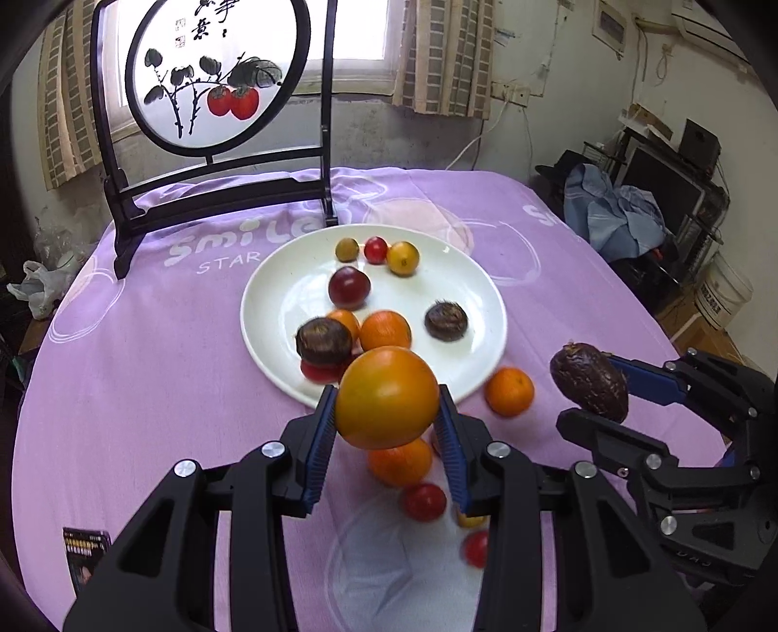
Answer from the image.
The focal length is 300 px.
Camera directions only: what left/right, up/down and forward/back move takes the white plate located at (287, 282) to the glossy orange-yellow fruit located at (387, 397)?
Right: 10.5 centimeters, down: 6.5 centimeters and back: 21.5 centimeters
Is the width of the glossy orange-yellow fruit located at (387, 397) under 9 centimeters?
Yes
